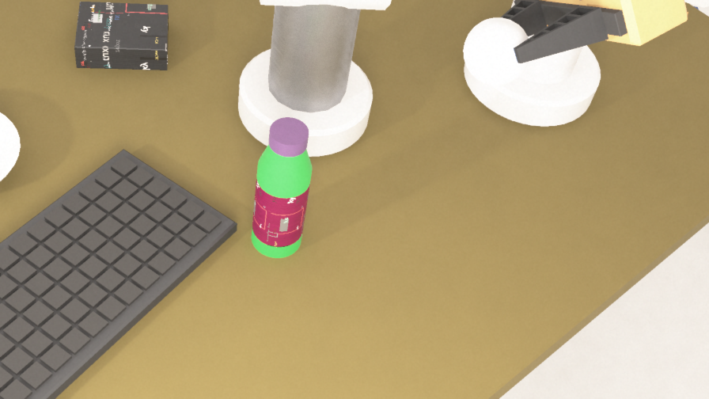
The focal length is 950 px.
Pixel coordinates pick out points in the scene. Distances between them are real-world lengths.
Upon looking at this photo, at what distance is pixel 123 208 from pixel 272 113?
16.3 centimetres

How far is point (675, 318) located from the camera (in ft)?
6.083

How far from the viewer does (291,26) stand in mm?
813

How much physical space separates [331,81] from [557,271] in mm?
262

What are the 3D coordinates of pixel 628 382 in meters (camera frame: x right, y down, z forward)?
(0.501, 0.335, 1.742)

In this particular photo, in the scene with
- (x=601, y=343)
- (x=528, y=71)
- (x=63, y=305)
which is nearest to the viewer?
(x=63, y=305)

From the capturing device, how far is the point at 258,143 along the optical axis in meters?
0.893

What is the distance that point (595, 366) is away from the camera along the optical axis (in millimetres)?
1756

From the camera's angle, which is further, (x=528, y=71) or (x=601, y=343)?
(x=601, y=343)

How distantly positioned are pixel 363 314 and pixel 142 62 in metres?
0.344

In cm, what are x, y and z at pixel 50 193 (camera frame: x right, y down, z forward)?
(-26.2, -0.5, 82.1)

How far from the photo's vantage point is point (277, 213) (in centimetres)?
76.5

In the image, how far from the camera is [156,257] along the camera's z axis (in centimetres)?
77.1

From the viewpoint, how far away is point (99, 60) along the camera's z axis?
0.921 metres

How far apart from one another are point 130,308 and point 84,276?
0.151 ft

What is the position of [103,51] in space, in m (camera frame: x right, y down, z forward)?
(-0.241, -0.141, 0.913)

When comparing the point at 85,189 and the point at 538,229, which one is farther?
the point at 538,229

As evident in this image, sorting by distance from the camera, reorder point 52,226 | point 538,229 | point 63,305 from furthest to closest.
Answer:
point 538,229, point 52,226, point 63,305

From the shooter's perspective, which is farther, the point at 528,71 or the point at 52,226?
the point at 528,71

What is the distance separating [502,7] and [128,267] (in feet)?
1.796

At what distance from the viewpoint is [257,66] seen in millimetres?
911

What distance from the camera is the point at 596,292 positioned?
2.730 feet

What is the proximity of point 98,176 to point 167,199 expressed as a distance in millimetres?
64
